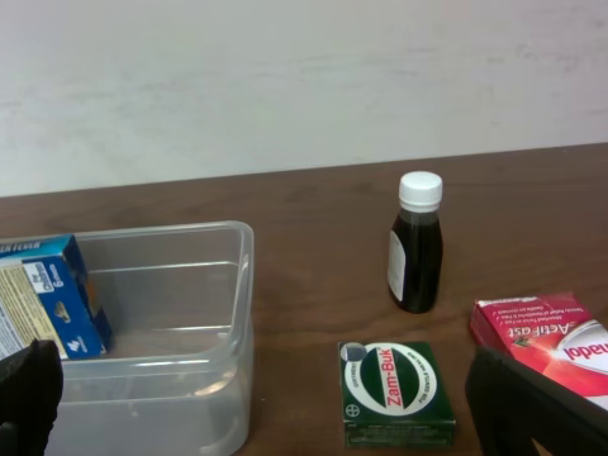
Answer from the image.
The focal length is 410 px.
Suppose you trimmed away the left half of the picture. Would most of the container at (156, 399) remain?
No.
If the image were rotated by four quarter turns, would the container at (156, 399) sit on the right or left?
Left.
